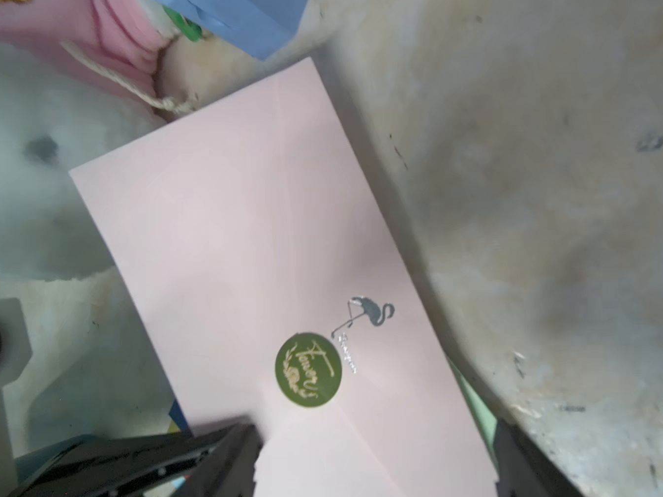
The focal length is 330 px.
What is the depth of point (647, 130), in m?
0.105
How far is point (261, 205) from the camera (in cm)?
14.1
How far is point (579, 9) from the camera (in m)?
0.112
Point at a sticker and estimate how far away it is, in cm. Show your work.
Location: (306, 359)
Edge pixels: (275, 370), (342, 370)
Apparent size = 342 - 275 = 67 px
Real size ≈ 2.8 cm
Distance = focal length · real size / apparent size = 330 · 2.8 / 67 = 13.8 cm
